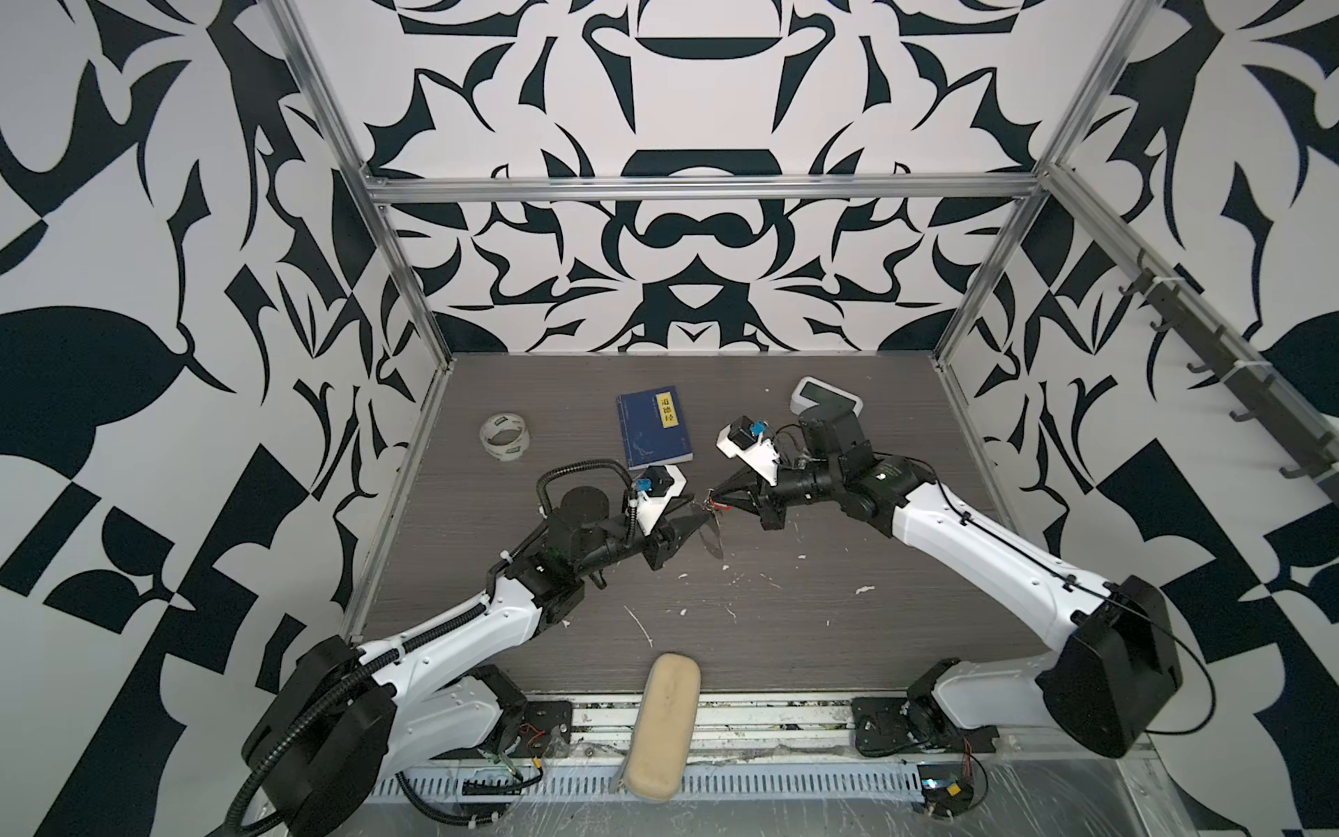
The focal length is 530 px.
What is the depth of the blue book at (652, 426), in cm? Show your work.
Physical size ≈ 12.6 cm
Edge pixels: (622, 431), (683, 422)
Apparent size = √((683 - 622)² + (431 - 422)²) = 62 px
Distance = focal length × physical size / apparent size = 530 × 12.6 / 62 = 107.7 cm
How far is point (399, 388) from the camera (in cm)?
109.5
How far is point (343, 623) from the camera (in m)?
0.899
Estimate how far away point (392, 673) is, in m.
0.444
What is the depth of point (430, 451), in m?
1.079
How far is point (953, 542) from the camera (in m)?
0.517
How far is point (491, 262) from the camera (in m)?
1.078
